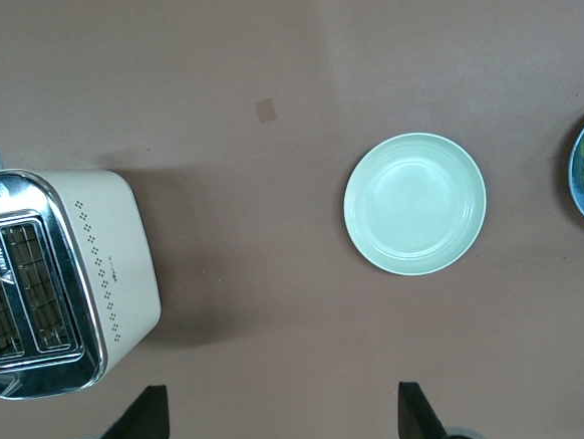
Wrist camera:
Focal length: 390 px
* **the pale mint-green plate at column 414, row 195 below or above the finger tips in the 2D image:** above
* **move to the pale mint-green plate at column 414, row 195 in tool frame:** right: 16.1 cm; up: 9.9 cm; forward: 40.8 cm
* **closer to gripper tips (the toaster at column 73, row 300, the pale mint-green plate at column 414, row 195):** toaster
